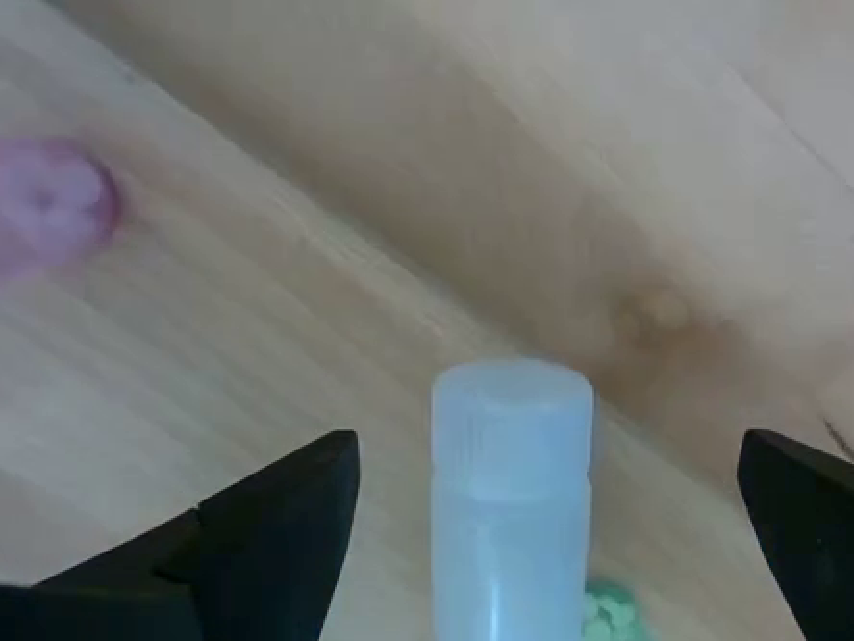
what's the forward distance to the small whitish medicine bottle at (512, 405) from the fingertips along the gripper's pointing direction 0.01 metres
